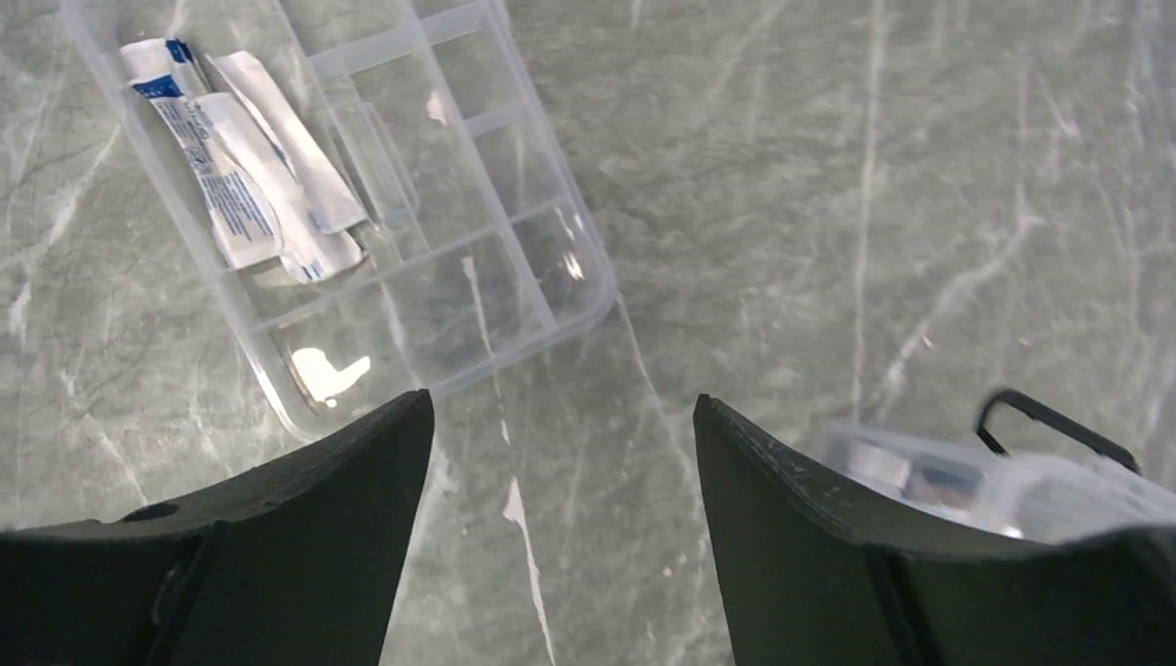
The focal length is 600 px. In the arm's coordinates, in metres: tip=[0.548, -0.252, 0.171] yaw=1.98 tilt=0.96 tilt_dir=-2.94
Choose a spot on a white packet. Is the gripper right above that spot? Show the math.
White packet: pixel (336, 208)
Going straight down, the gripper lands at: (486, 383)
Error right in the image: about -0.069 m
Error up in the image: about 0.076 m
Image right, in the arm's axes = (cos(yaw), sin(yaw)) = (cos(1.98), sin(1.98)) = (-0.398, 0.917)
Image up, in the arm's axes = (-sin(yaw), cos(yaw)) = (-0.917, -0.398)
Move = error right * image right + error up * image up = -0.069 * (-0.398, 0.917) + 0.076 * (-0.917, -0.398) = (-0.042, -0.094) m
Goal = tip + move = (0.548, -0.252) + (-0.042, -0.094) = (0.506, -0.346) m
Length of the move = sqrt((-0.042)^2 + (-0.094)^2) = 0.103 m
Lined up (within 0.02 m)? 0.103 >= 0.02, so no
